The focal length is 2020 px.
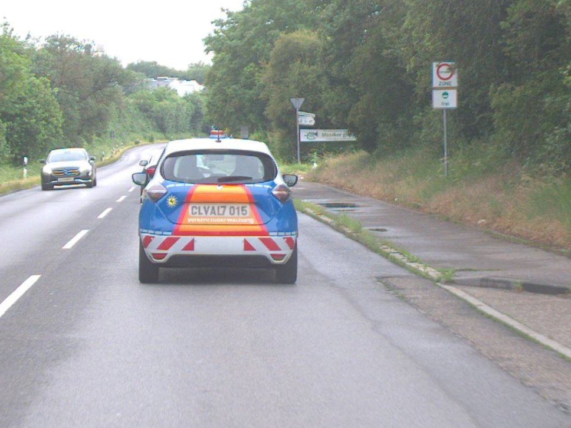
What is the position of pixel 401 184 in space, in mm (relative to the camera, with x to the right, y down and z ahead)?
(2906, -734, 50841)

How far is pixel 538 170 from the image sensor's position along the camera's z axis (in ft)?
124

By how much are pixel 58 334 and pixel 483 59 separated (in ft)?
83.4

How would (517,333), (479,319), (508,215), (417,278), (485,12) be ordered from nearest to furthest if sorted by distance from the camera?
(517,333) → (479,319) → (417,278) → (508,215) → (485,12)

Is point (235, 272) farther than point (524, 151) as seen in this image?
No

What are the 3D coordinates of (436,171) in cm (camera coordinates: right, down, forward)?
(370, -104, 4971)

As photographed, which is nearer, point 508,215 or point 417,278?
point 417,278

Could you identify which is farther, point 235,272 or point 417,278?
point 417,278

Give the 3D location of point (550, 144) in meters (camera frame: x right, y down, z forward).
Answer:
(5.06, -1.32, 38.81)

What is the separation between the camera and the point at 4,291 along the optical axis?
67.1ft

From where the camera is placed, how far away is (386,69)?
191 feet

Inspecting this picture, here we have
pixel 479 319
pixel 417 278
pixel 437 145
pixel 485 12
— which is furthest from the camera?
pixel 437 145

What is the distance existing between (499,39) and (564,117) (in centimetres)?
544

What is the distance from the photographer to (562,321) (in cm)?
1746

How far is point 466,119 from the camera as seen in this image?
4906 cm

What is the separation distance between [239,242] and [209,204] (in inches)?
19.3

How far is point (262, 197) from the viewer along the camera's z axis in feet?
67.2

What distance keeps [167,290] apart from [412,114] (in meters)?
39.9

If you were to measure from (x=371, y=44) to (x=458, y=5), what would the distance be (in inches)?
987

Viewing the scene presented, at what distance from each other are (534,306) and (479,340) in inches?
118

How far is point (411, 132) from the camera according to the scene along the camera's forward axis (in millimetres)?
58188

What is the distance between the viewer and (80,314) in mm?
17792

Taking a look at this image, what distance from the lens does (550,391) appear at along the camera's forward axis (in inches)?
504
